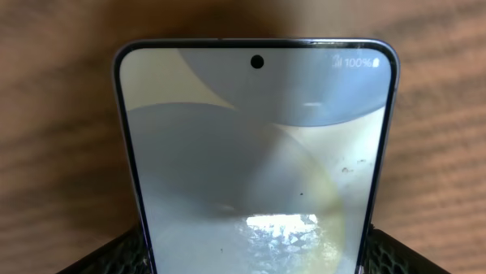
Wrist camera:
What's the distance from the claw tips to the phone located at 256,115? 4.9 cm
